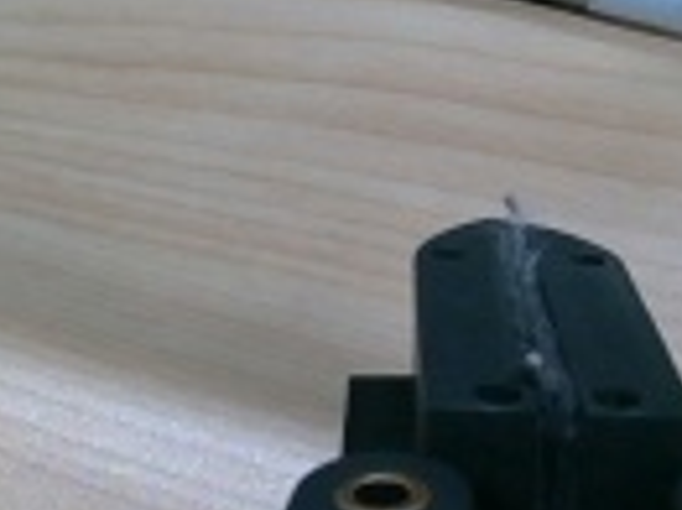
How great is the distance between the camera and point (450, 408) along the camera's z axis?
78 mm

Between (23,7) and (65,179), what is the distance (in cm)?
4.0

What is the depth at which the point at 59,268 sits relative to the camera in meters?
0.170

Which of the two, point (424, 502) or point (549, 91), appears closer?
point (424, 502)

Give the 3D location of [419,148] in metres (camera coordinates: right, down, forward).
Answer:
(0.013, -0.017, 0.182)

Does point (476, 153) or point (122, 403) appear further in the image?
point (476, 153)

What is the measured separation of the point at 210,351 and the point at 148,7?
2.76 inches

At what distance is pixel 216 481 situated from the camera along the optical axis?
0.151 metres

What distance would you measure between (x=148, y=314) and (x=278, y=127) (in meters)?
0.039

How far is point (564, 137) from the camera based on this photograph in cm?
18.3

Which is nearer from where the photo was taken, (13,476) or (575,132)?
(13,476)

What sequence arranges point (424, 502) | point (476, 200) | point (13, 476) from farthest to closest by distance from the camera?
point (476, 200), point (13, 476), point (424, 502)

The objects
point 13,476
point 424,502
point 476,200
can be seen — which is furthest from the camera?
point 476,200

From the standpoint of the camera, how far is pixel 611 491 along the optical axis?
7.7 cm

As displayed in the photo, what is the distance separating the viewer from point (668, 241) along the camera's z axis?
0.171 meters

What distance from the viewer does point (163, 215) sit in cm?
17.5

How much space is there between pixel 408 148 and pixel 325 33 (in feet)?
0.095

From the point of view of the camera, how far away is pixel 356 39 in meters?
0.195

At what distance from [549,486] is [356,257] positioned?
0.095 metres

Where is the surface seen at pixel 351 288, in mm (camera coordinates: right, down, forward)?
(2, 5, 167)

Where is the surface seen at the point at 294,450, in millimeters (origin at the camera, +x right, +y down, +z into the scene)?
(-6, 26, 153)

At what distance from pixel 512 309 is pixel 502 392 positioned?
0.013 meters

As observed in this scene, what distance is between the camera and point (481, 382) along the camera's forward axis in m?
0.081
